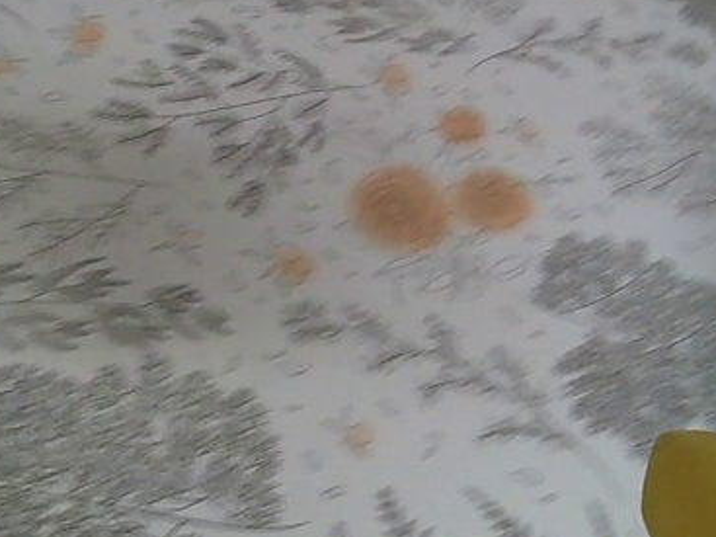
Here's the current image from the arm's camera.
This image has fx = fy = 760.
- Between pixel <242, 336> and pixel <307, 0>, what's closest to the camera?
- pixel <242, 336>
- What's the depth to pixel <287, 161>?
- approx. 12.3 inches
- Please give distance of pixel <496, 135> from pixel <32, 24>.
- approx. 8.4 inches
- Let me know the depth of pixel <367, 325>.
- approx. 11.4 inches
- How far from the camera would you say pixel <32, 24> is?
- approx. 12.5 inches
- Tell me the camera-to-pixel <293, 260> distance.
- approx. 11.6 inches
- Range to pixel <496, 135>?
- approx. 13.5 inches
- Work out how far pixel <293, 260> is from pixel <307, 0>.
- approx. 5.5 inches
